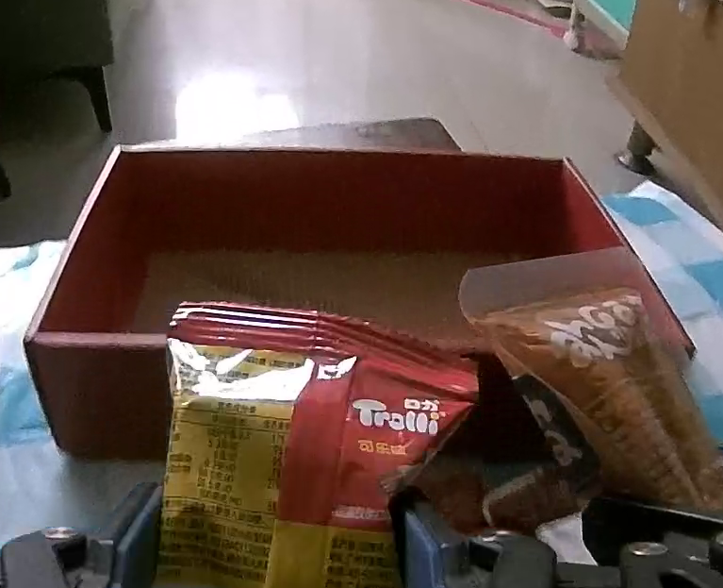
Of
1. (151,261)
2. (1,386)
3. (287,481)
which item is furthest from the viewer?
(151,261)

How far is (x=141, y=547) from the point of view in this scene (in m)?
0.115

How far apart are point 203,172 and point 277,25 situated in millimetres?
1099

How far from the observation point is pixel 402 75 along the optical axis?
1224 mm

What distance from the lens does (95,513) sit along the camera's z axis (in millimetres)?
271

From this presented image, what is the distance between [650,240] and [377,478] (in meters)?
0.411

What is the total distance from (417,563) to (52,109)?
1.128 meters

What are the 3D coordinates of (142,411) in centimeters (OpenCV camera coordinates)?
(-8.9, 4.8, 27.4)

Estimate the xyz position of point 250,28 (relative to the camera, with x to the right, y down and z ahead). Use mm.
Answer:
(-217, -546, 1357)

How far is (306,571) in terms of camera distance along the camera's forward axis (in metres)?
0.129

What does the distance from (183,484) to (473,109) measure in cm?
108.8

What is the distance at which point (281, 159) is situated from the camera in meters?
0.403

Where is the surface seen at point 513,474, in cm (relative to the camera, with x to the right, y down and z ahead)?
(6.9, 8.0, 30.4)

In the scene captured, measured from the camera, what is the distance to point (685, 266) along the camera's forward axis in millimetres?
456

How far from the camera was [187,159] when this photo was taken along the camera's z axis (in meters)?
0.397

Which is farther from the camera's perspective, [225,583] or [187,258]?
[187,258]

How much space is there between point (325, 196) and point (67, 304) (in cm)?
17.6

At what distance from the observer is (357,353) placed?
6.18 inches

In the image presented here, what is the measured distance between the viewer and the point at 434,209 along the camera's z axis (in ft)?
1.396

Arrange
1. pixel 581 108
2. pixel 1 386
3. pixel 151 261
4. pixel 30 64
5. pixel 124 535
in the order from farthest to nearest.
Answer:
pixel 581 108
pixel 30 64
pixel 151 261
pixel 1 386
pixel 124 535

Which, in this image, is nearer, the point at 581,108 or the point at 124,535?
the point at 124,535

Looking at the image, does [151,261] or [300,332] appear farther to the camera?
[151,261]

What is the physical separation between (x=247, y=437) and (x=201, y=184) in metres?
0.291
